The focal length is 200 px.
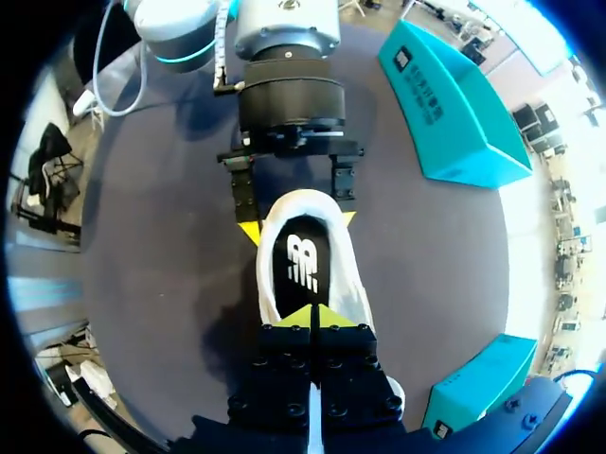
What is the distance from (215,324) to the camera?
20.9cm

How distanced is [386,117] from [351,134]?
0.10 meters

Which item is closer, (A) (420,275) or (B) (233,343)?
(B) (233,343)

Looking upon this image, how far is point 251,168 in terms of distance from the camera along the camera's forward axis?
0.17m

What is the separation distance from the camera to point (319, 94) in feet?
0.29

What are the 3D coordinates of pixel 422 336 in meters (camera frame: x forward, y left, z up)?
(0.265, -0.176, -0.172)

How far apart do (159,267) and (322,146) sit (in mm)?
248

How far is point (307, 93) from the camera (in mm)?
86

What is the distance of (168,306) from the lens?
197mm

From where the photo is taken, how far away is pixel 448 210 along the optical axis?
308mm

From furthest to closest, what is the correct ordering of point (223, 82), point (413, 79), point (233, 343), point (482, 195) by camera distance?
point (482, 195) → point (413, 79) → point (233, 343) → point (223, 82)

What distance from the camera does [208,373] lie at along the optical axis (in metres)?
0.20

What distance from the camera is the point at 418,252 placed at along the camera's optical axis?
0.920ft

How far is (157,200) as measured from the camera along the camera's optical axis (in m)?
0.21

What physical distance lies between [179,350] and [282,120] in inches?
11.68

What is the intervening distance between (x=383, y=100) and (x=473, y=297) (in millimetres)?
439

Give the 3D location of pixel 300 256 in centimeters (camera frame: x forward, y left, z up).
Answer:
(20.0, 1.6, -2.4)

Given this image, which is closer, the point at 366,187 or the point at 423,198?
the point at 366,187

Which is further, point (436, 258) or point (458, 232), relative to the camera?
point (458, 232)

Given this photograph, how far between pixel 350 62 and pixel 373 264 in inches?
16.73

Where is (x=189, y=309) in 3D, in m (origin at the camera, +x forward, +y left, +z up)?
(0.205, 0.162, -0.099)

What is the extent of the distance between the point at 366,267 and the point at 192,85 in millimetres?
438

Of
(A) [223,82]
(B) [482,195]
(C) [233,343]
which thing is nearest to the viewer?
(A) [223,82]
